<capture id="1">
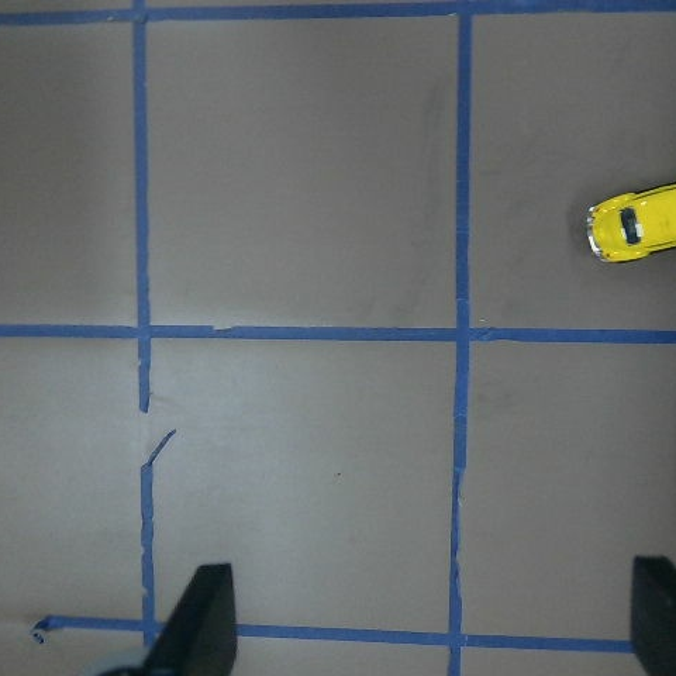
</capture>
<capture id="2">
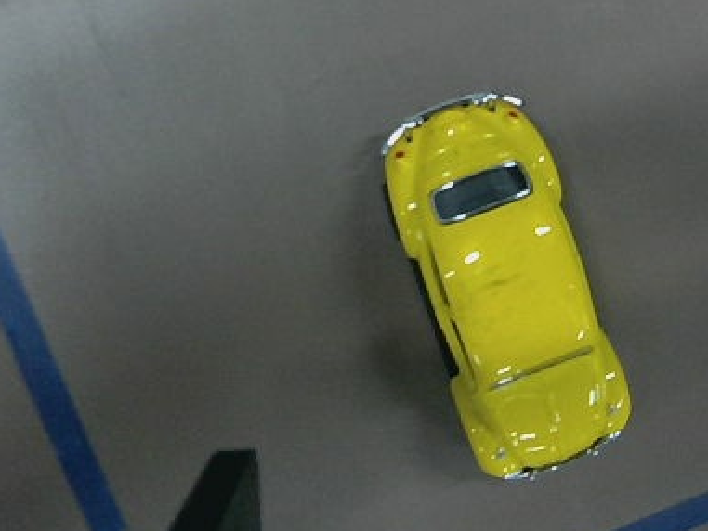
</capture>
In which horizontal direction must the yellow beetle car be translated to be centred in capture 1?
left
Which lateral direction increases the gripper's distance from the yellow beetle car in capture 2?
left
